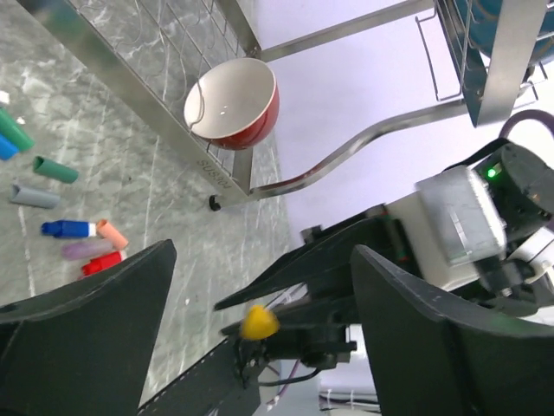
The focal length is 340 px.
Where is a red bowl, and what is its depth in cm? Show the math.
Location: (234, 104)
Opposite edges: (214, 144), (256, 58)
Size in the image = sqrt((256 - 214)**2 + (144 - 58)**2) = 96 px
True size ~ 11.5 cm
Distance from the camera = focal length * true size / size in the image = 340 * 11.5 / 96 = 40.7 cm
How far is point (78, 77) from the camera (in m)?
0.303
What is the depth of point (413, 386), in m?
0.083
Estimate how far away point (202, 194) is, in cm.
46.5
